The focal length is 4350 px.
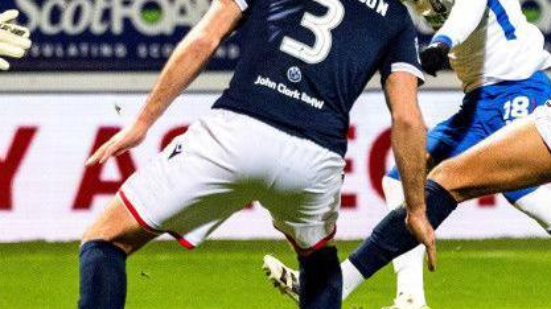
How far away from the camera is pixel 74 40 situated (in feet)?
119

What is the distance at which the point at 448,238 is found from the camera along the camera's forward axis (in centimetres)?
3171

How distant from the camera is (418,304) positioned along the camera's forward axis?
766 inches

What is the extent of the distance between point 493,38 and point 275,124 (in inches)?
242

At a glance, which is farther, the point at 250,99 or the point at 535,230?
the point at 535,230

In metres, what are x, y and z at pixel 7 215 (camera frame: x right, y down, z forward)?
(-1.93, 0.44, 31.21)

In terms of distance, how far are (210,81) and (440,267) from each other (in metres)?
7.38

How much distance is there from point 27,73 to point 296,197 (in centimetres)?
2132

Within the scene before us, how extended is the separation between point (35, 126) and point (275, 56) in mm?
17258

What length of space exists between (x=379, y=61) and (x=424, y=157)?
1.38 ft

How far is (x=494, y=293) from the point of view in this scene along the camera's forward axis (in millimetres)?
25339

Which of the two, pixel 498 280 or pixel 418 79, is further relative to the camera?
pixel 498 280

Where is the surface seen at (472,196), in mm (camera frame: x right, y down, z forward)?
(774, 164, 17115)

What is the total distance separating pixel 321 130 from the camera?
14.3 m

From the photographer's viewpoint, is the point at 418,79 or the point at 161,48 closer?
the point at 418,79

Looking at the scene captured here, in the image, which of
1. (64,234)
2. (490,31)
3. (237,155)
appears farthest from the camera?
(64,234)

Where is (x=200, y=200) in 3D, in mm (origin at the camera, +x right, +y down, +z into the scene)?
(-246, 149, 14173)

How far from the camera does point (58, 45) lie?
36088mm

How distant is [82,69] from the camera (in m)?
35.8

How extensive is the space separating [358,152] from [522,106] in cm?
1157

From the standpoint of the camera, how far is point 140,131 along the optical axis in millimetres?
13635

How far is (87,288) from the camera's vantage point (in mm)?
14178

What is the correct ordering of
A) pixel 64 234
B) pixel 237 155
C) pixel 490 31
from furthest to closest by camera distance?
pixel 64 234 → pixel 490 31 → pixel 237 155
